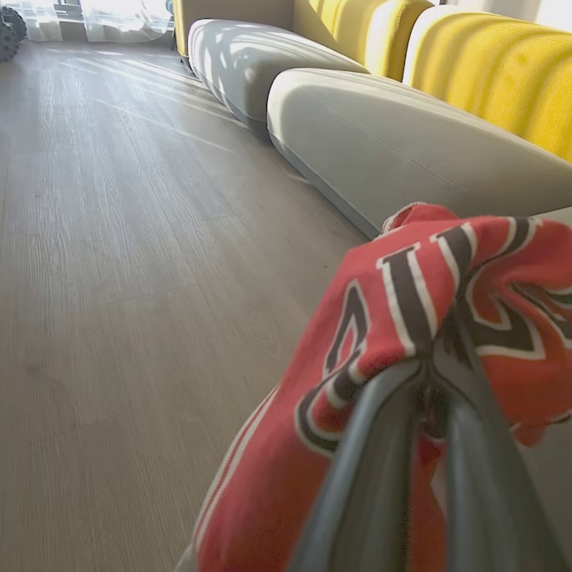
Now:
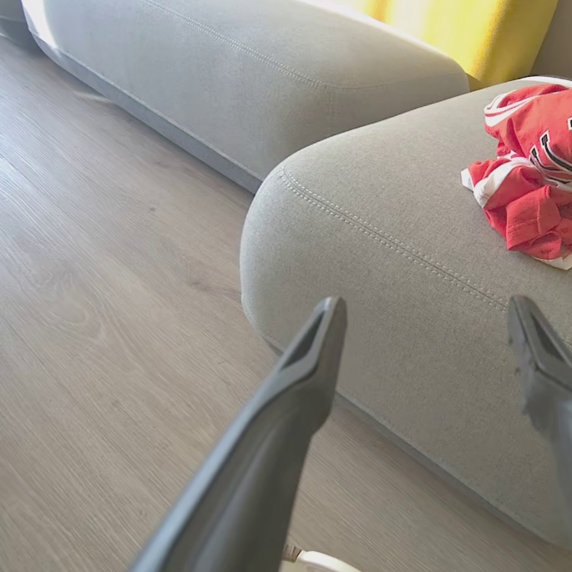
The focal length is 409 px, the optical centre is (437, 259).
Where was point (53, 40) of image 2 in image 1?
[282, 138]
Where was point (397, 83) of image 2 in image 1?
[525, 191]
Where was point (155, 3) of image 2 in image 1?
[357, 122]
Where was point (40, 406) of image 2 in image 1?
[230, 393]
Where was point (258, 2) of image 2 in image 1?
[428, 124]
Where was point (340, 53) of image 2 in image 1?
[482, 167]
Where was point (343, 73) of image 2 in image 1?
[482, 183]
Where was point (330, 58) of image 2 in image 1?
[473, 171]
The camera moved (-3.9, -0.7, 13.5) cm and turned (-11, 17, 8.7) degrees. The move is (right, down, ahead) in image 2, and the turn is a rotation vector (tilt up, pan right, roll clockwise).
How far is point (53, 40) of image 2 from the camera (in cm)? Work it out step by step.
Same point in image 1: (282, 138)
Lens distortion: too large to triangulate
Estimated depth ~ 99.0 cm
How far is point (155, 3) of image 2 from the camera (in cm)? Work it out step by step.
Same point in image 1: (357, 122)
Lens distortion: too large to triangulate
Estimated depth ~ 79.5 cm
